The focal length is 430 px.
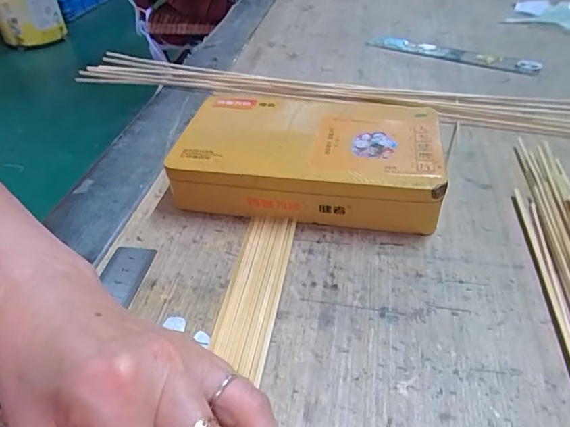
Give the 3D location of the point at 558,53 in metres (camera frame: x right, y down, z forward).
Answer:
(0.319, -0.186, 0.505)

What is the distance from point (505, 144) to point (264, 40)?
33.1 centimetres

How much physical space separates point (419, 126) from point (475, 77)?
194 mm

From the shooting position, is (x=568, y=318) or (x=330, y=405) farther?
(x=568, y=318)

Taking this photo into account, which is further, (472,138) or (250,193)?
(472,138)

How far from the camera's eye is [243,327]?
0.234 metres

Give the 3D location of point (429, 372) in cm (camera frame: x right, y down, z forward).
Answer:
(7.0, 7.7, 21.1)

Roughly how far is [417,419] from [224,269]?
0.134 m

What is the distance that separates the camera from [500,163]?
336mm

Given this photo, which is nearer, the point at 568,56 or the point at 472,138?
the point at 472,138

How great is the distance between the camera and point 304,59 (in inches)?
19.74

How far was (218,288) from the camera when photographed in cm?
25.8

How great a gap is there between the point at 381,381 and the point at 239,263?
10.8cm

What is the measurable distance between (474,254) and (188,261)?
17.8cm

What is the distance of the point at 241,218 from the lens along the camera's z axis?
301 mm

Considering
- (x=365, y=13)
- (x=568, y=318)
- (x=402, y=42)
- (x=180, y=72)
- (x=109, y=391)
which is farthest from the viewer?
(x=365, y=13)

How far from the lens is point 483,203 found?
11.90 inches

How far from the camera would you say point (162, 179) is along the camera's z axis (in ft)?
1.106

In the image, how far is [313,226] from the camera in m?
0.293

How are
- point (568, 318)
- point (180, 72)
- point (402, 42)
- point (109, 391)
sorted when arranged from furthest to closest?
1. point (402, 42)
2. point (180, 72)
3. point (568, 318)
4. point (109, 391)

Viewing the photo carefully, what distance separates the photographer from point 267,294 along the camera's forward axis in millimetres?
246

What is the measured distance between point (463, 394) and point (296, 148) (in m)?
0.175

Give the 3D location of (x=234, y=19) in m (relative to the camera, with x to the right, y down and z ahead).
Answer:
(-0.072, -0.279, 0.622)
